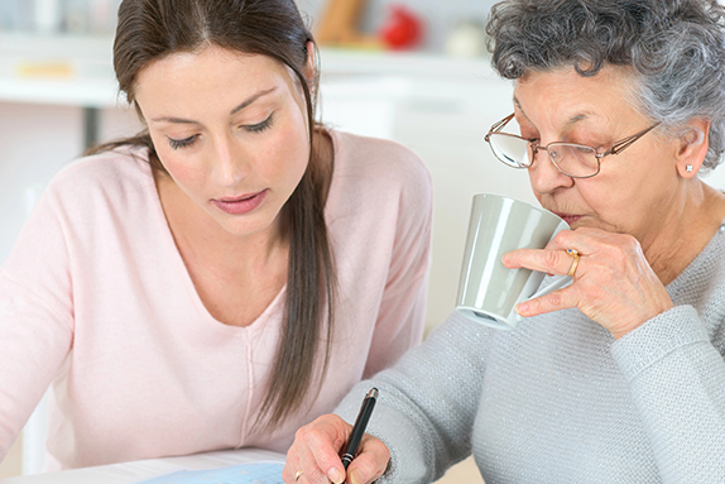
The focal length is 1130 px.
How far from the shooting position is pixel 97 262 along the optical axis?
137 cm

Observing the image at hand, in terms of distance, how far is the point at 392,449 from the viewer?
1.16 metres

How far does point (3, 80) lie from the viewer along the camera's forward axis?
2.84 metres

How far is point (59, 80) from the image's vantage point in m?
2.85

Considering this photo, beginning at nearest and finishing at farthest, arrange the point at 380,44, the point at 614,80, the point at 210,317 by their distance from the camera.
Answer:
the point at 614,80 → the point at 210,317 → the point at 380,44

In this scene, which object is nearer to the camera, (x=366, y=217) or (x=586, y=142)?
(x=586, y=142)

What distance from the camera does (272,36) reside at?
128cm

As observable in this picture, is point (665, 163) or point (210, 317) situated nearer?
point (665, 163)

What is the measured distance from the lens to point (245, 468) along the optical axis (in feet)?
3.85

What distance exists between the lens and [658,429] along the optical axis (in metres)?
1.02

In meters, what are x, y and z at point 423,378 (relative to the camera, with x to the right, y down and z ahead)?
(0.07, 0.16, 1.32)

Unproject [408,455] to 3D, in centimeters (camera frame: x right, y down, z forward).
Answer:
(5, 22, 118)

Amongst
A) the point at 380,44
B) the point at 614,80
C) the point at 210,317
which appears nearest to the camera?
the point at 614,80

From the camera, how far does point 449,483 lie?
2981mm

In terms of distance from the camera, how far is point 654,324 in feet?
3.36

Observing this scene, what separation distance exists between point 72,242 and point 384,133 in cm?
142

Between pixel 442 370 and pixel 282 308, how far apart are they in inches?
9.1

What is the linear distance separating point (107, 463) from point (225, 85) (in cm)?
54

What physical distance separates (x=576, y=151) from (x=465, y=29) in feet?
12.2

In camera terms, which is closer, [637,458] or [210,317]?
[637,458]

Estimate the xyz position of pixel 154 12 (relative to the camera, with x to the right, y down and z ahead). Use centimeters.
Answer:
(-23, -26, 126)

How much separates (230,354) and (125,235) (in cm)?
20

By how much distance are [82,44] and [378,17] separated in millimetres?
1552
